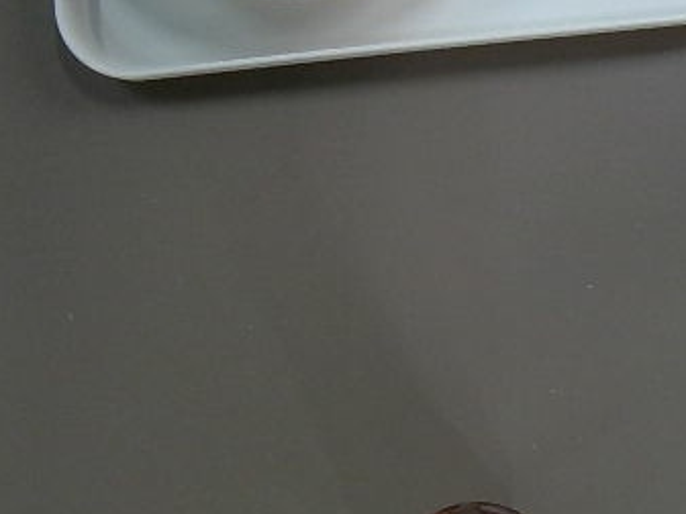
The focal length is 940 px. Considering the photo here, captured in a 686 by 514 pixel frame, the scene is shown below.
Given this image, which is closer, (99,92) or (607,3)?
(607,3)

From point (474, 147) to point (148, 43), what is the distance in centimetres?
14.8

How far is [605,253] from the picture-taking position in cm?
38.0

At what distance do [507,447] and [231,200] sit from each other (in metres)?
0.155

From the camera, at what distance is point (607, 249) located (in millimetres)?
380

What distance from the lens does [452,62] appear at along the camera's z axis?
0.399 metres

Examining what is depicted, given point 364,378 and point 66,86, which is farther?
point 66,86

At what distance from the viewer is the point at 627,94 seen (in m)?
0.385

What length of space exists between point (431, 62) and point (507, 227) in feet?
0.255

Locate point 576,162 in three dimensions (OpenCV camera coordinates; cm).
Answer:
(9.7, -4.0, 38.6)

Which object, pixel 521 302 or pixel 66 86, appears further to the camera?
pixel 66 86

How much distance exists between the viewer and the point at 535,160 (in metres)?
0.389

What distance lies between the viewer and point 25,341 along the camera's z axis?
416 mm

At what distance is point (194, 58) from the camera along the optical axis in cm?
41.5

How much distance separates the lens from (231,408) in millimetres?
398

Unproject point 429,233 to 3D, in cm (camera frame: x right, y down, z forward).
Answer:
(3.6, -1.0, 39.2)

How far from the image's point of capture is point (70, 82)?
425mm

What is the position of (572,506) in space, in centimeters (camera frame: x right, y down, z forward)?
(9.2, 10.1, 37.1)

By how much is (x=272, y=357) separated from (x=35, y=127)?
0.145m

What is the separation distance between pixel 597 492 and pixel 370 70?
0.654 feet

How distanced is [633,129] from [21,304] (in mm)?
269
